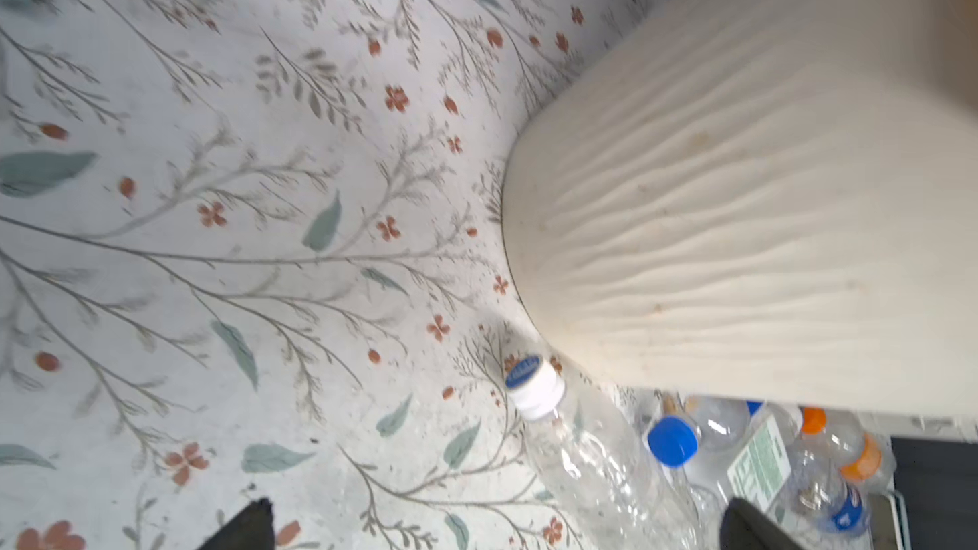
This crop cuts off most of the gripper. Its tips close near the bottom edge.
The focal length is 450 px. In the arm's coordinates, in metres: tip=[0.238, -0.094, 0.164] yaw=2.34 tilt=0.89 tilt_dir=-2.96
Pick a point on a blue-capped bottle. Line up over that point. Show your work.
Blue-capped bottle: pixel (595, 465)
Where the gripper would land: (309, 451)
Gap right in the image: about 0.191 m
Gap up in the image: about -0.022 m
Image right, in the arm's axes = (cos(yaw), sin(yaw)) = (cos(2.34), sin(2.34)) = (-0.696, 0.718)
Image up, in the arm's axes = (-sin(yaw), cos(yaw)) = (-0.718, -0.696)
Move = gap right * image right + gap up * image up = 0.191 * (-0.696, 0.718) + (-0.022) * (-0.718, -0.696) = (-0.117, 0.152) m
New position = tip + move = (0.238, -0.094) + (-0.117, 0.152) = (0.121, 0.058) m
Distance to move = sqrt((-0.117)^2 + 0.152^2) = 0.192 m
Lined up to begin with (within 0.02 m)? 0.192 >= 0.02, so no
